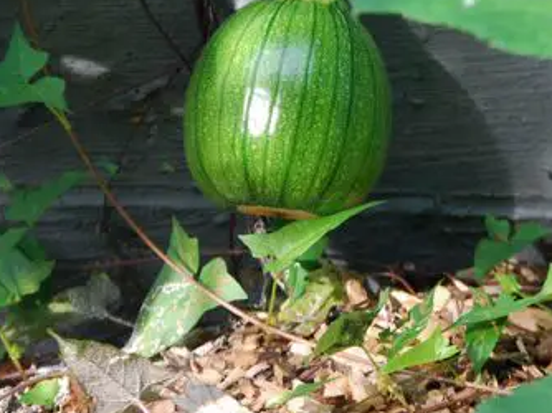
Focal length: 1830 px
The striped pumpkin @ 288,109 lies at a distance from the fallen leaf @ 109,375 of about 6 inches.
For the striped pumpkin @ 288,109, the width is 4 inches.
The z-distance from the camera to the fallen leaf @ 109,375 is 33 inches.
